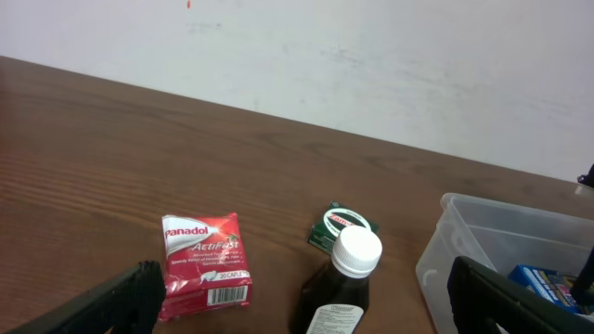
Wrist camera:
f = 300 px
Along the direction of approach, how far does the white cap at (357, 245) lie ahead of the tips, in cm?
8.2
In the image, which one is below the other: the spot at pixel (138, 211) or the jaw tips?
The jaw tips.
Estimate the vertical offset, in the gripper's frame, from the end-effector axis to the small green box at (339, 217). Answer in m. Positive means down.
0.133
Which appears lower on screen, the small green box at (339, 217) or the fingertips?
The fingertips.
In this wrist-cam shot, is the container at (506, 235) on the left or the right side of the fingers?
right
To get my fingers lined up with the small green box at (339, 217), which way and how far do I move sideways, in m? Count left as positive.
-0.046
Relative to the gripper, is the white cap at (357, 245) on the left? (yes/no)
No.
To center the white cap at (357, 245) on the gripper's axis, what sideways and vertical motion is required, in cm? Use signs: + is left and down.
[-3.8, 5.8]
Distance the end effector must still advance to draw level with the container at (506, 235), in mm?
181
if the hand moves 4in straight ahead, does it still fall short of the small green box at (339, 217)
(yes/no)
Yes.
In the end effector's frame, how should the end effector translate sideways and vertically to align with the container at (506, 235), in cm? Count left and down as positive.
[-21.8, 13.0]
